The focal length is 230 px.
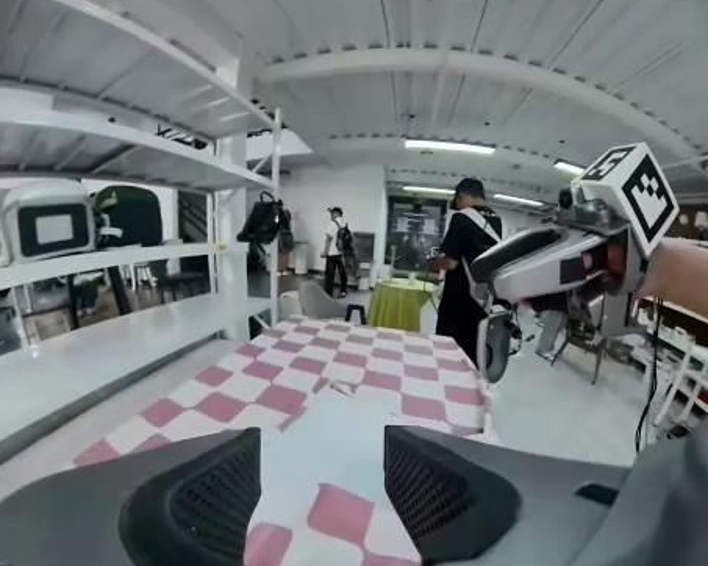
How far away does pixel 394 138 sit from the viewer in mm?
3707

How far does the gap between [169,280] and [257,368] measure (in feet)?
6.39

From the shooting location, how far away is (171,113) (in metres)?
1.04

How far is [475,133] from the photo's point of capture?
3.17 m

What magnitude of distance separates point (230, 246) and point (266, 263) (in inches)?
172.99

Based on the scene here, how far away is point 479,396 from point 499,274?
15.57 inches

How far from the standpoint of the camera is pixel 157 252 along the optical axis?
0.71 m

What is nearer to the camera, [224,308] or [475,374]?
[475,374]

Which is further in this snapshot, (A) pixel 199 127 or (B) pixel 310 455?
(A) pixel 199 127

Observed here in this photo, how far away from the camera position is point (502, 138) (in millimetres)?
3123

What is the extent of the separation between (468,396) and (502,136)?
4.10m

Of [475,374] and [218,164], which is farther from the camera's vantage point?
[218,164]

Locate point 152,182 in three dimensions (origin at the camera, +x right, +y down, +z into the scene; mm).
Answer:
(-1197, -663, 1102)

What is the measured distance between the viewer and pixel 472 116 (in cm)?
272.7

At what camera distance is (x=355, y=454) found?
28.9 cm

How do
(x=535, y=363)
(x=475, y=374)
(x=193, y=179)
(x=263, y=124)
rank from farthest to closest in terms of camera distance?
(x=535, y=363) > (x=263, y=124) > (x=193, y=179) > (x=475, y=374)

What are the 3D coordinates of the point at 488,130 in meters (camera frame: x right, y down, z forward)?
(1.960, -2.206, 2.988)

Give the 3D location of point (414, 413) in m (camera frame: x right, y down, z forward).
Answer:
(0.117, 0.235, 0.391)

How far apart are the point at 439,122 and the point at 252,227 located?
10.280 feet

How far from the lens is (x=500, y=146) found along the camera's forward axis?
3.40 m

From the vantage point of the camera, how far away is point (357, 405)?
40.2cm

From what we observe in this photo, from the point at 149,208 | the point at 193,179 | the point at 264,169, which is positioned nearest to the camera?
the point at 149,208

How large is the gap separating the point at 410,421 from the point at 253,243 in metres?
1.32
